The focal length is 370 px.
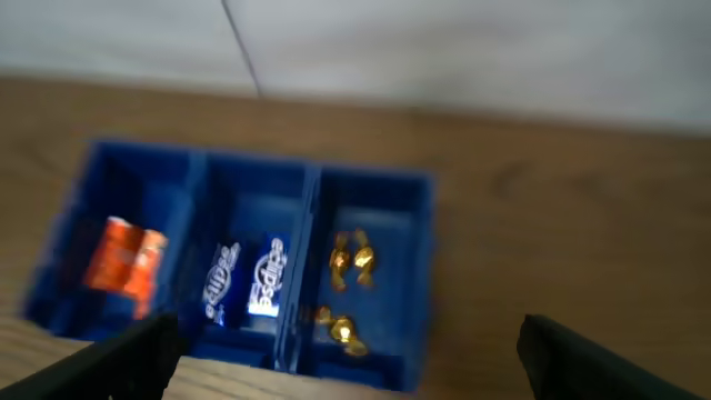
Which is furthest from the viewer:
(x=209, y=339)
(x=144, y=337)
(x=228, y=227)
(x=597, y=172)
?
(x=597, y=172)

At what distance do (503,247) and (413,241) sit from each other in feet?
0.316

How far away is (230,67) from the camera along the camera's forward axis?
380 mm

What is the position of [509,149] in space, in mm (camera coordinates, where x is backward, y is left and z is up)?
(-399, -171, 59)

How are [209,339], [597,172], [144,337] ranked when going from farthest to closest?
[597,172] → [209,339] → [144,337]

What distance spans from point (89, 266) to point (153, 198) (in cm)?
8.9

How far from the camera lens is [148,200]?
1.230 ft

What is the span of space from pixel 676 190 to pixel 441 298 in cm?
27.7

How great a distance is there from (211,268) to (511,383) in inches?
11.16

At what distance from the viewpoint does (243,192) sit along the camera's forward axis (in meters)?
0.371

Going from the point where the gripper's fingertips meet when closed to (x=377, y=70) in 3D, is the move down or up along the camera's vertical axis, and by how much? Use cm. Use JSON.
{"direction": "up", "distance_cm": 16.2}

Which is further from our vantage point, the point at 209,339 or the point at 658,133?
the point at 658,133

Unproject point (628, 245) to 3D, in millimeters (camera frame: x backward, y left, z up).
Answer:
(-358, -272, -41)

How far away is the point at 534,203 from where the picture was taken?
375mm

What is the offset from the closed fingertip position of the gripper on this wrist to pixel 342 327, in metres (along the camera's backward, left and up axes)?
(-0.224, 0.010, -0.080)

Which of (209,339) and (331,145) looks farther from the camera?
(331,145)

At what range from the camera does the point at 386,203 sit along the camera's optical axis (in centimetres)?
35.4

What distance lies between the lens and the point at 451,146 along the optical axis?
0.401 metres

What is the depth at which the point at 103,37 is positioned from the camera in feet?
1.188

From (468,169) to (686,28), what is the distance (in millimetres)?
199

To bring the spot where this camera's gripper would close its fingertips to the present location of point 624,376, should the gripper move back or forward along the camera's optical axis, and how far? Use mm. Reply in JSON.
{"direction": "back", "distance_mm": 34}

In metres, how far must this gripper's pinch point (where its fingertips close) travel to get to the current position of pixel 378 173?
0.209

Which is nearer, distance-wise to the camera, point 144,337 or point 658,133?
point 144,337

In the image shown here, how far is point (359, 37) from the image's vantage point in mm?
317

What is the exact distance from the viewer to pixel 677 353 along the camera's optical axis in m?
0.321

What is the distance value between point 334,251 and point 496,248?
159 millimetres

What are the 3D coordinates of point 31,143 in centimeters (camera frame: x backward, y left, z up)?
(-40.9, 36.5, 6.8)
